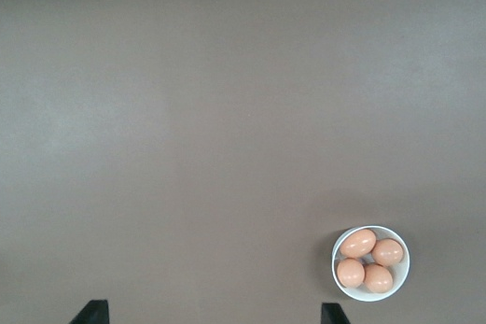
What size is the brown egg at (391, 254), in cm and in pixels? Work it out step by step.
Physical size ≈ 4.1 cm
Edge pixels: (375, 246), (401, 259)
Size in pixels = √((401 − 375)² + (259 − 246)²) = 29 px
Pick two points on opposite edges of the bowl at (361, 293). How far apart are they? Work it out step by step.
Physical size ≈ 11.5 cm
Edge pixels: (331, 263), (409, 263)
Size in pixels = 409 − 331 = 78 px
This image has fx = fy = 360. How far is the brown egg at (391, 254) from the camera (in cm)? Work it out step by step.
Depth = focal length × physical size ÷ size in pixels = 360 × 4.1 ÷ 29 = 50.9 cm
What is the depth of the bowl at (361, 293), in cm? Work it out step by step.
Depth = focal length × physical size ÷ size in pixels = 360 × 11.5 ÷ 78 = 53.1 cm
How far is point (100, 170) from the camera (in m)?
0.572
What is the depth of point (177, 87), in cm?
55.7
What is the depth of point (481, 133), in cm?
56.3
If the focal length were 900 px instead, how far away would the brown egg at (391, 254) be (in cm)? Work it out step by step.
Depth = focal length × physical size ÷ size in pixels = 900 × 4.1 ÷ 29 = 127.2 cm
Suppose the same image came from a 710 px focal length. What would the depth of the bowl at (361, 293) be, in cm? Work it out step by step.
Depth = focal length × physical size ÷ size in pixels = 710 × 11.5 ÷ 78 = 104.7 cm
